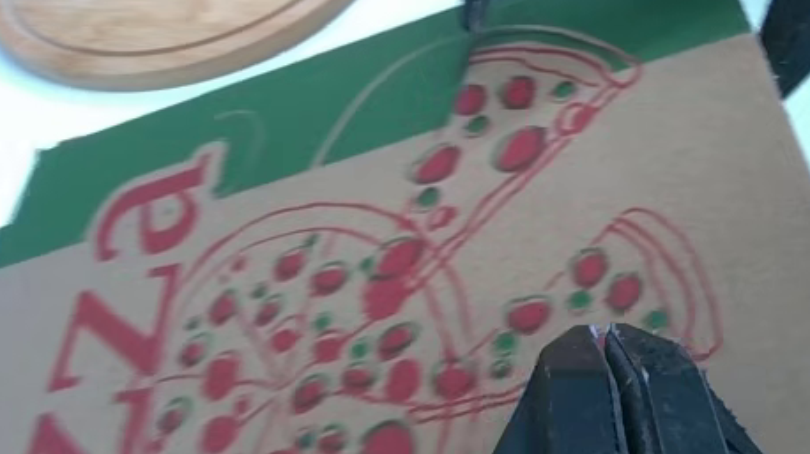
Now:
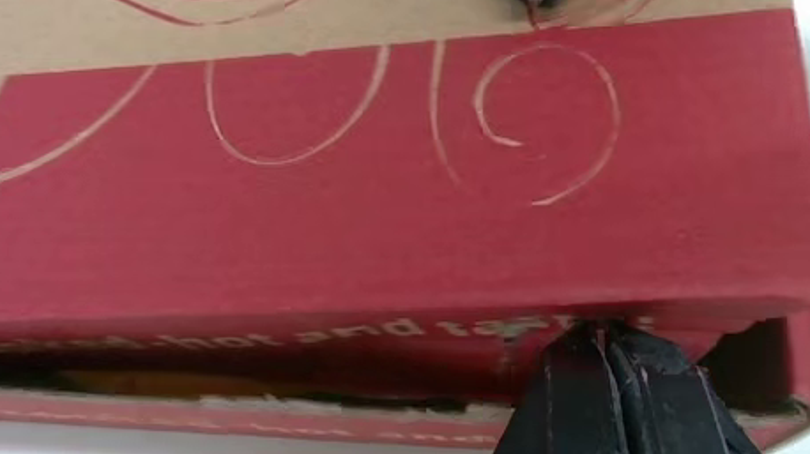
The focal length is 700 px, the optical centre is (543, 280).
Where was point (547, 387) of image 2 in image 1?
on the gripper
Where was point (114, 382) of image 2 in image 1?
out of view
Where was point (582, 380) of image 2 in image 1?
on the gripper
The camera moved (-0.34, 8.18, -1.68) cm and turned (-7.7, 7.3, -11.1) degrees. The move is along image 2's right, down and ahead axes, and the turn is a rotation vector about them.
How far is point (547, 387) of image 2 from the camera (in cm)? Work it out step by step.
Same point in image 1: it moves with the camera, so can't triangulate
Depth ≈ 8.0 cm
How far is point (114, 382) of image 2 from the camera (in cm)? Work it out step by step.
Same point in image 1: out of view, so can't triangulate
Depth ≈ 12.5 cm
